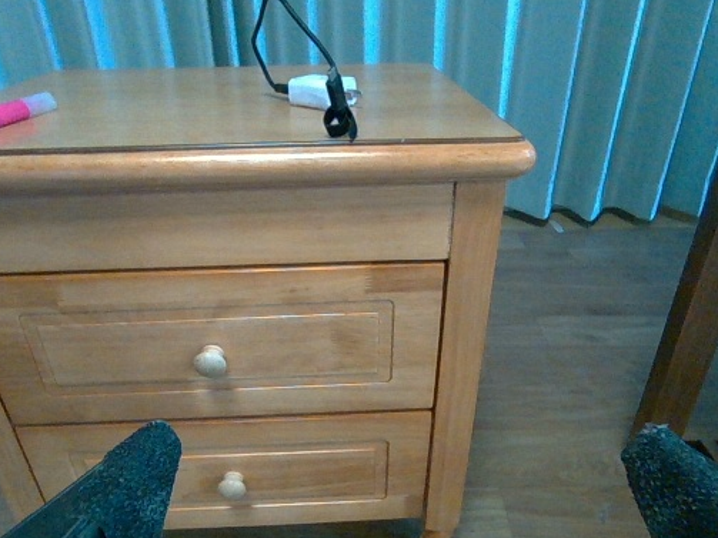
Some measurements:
### does the tool need to go right to center on the drawer at [100, 344]
1: Yes 2: No
2: No

### After going 10 centimeters forward, am I still short of the drawer at [100, 344]?
1: Yes 2: No
1: Yes

